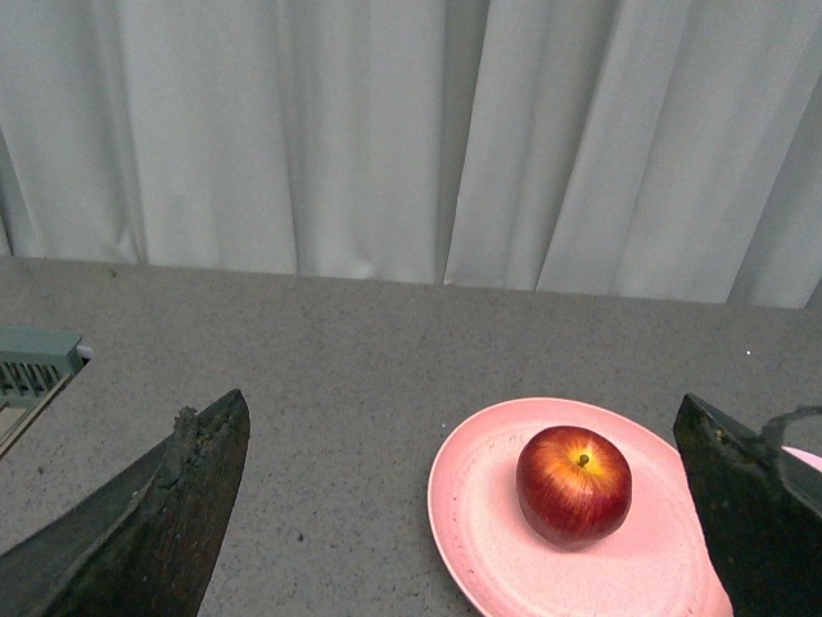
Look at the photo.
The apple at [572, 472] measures 8cm across.
